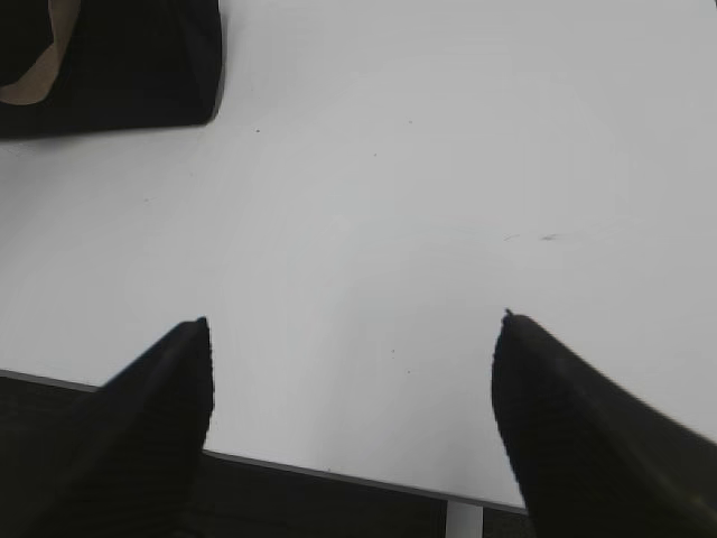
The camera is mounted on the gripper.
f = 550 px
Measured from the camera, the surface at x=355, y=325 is 350 millimeters away.
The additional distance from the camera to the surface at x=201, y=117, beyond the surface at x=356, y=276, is 64 millimeters.
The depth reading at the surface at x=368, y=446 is 312 millimeters.
